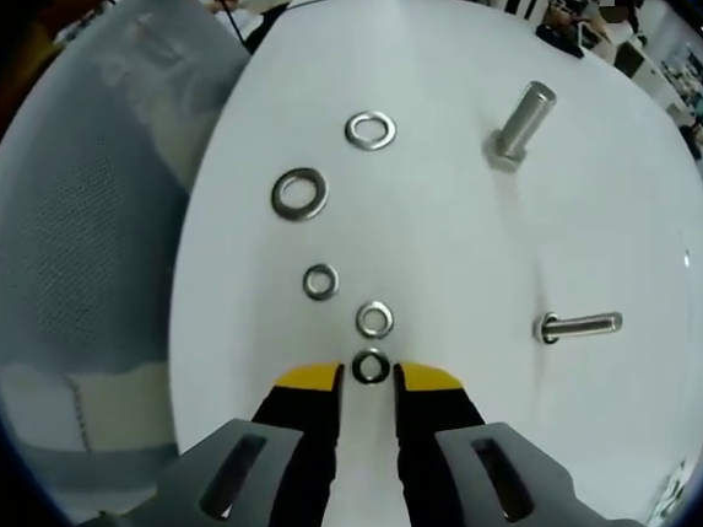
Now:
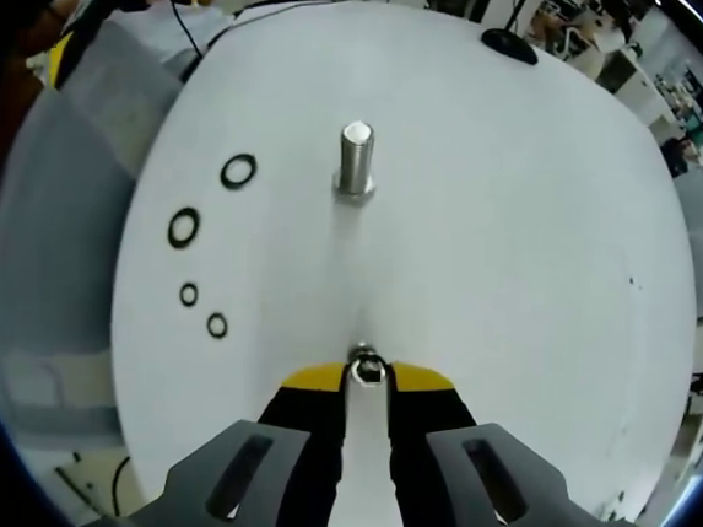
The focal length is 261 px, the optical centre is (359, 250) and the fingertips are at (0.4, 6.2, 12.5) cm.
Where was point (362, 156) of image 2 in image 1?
[537, 117]
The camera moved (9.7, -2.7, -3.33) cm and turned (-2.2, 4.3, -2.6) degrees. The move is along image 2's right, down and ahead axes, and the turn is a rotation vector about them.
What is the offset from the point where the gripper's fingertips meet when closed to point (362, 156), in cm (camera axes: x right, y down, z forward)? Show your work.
In image 1: (537, 117)
Lens distortion: too large to triangulate
Estimated depth ≈ 14.2 cm
Right of the camera ≈ 0.2 cm
Down from the camera ≈ -5.3 cm
Offset = (right, down, depth) − fingertips = (0.2, -5.3, 14.2) − (0.4, 6.2, 12.5) = (-0.2, -11.5, 1.7) cm
Between the fingers? no
